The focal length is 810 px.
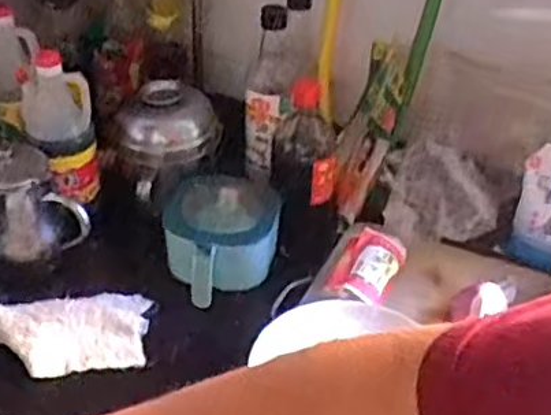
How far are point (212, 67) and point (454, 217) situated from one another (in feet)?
1.36

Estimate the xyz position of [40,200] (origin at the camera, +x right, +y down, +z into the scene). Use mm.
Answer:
(-259, -8, 874)

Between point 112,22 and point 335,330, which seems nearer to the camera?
point 335,330

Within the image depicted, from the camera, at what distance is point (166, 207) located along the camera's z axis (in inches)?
38.05

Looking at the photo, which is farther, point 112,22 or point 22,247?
point 112,22

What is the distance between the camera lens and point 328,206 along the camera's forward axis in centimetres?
100.4

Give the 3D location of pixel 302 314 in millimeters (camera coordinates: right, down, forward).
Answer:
(28, 109, 820)

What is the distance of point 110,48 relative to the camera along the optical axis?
1.04 metres

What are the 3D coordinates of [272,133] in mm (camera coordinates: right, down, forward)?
(-4, -90, 991)

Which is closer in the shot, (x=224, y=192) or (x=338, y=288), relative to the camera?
(x=338, y=288)

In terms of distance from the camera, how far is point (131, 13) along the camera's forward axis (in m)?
1.10

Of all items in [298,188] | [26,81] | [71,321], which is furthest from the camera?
[298,188]

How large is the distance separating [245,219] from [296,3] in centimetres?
30.1

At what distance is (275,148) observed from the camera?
39.68 inches

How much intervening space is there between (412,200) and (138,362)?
1.261 ft

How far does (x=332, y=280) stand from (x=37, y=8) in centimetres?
51.7

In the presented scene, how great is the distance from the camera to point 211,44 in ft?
3.73

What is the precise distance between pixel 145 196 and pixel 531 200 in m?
0.45

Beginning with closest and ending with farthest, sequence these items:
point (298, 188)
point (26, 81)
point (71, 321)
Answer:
point (71, 321)
point (26, 81)
point (298, 188)

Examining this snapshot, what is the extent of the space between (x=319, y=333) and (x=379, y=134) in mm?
280

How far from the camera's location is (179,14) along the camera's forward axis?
1.10 meters

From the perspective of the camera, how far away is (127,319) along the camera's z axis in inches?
32.92

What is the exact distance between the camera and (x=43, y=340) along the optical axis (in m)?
0.80
